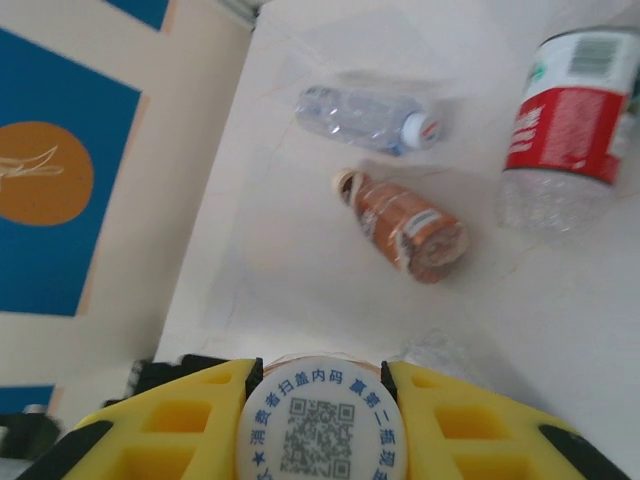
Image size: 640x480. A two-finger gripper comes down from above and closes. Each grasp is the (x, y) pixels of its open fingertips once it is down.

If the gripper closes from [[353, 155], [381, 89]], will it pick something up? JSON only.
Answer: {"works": true}

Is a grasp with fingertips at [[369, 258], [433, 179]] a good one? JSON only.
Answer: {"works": true}

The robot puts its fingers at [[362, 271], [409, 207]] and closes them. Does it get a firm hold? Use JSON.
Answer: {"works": false, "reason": "finger_hits_object"}

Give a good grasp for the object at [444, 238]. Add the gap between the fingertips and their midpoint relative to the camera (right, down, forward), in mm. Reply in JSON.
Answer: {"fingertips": [[364, 241], [406, 175]], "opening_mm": 72, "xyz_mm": [61, -28, 361]}

